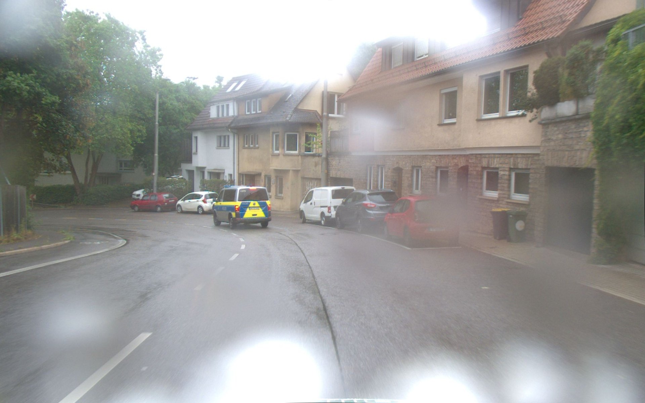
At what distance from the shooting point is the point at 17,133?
2382cm

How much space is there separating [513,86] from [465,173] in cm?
448

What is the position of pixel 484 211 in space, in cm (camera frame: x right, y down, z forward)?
(548, 44, 1899)

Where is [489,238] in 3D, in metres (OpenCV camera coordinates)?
(5.10, 1.22, 17.10)

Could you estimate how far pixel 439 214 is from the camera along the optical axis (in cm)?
1657

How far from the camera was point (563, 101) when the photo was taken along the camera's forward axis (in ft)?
44.7

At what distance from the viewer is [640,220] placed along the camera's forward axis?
36.5 ft

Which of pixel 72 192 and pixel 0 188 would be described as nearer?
pixel 0 188

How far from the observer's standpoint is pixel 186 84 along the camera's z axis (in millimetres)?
54833

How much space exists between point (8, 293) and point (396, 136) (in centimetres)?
1983

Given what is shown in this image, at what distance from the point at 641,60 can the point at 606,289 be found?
4361 millimetres

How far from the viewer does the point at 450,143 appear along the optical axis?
70.6 ft

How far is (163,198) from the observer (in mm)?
41602

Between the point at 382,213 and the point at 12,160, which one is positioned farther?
the point at 12,160

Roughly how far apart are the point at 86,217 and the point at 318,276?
3399 cm

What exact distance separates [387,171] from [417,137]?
3.84 m

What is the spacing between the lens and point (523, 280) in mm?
9727

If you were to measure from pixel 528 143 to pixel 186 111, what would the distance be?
4227cm

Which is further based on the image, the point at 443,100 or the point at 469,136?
the point at 443,100

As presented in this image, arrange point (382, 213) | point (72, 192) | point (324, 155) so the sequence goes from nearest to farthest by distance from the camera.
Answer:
point (382, 213) < point (324, 155) < point (72, 192)

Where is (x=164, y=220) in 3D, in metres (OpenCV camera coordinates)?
(-10.17, 1.32, 33.73)

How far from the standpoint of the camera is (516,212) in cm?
1618

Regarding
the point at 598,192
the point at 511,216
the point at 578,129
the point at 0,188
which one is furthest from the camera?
the point at 0,188
